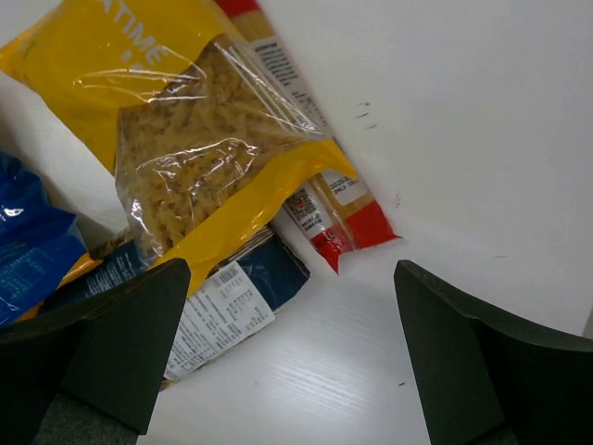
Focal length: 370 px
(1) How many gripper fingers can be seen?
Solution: Two fingers.
(2) whats the distance to the red packet seen at <343, 213> from the gripper fingers
(in centimetres)
Solution: 17
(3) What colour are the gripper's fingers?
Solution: The gripper's fingers are black.
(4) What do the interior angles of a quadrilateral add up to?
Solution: They add up to 360 degrees.
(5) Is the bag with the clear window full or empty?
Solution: It is full of small pasta-like pieces.
